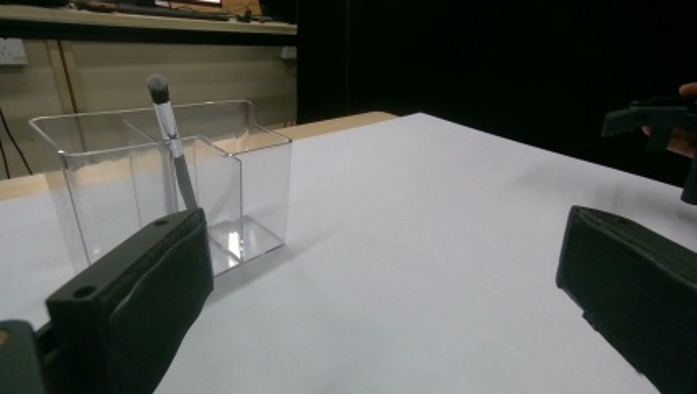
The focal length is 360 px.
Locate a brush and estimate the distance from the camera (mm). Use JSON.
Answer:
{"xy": [170, 138], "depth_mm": 179}

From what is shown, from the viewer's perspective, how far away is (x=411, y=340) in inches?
8.56

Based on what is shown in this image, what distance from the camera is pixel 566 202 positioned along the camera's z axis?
1.401ft

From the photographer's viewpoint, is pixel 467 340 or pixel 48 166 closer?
pixel 48 166

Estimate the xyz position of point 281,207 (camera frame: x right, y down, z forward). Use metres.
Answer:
(-0.049, 0.008, 0.261)

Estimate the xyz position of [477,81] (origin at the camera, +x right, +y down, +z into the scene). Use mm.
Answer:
(477, -430, 1319)

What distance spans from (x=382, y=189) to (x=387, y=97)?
4.266 feet

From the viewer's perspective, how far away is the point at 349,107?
1.658 m

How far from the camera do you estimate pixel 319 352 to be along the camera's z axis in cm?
20.2

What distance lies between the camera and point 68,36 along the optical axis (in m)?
0.817

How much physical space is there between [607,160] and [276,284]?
1.215 m

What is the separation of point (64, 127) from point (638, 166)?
1.320 metres

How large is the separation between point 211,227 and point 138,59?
136.1 cm

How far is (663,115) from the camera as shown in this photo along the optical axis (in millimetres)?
371

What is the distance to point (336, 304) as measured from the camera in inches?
9.26

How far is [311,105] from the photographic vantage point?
60.20 inches

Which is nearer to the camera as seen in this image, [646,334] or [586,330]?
[646,334]

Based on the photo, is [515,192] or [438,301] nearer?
[438,301]
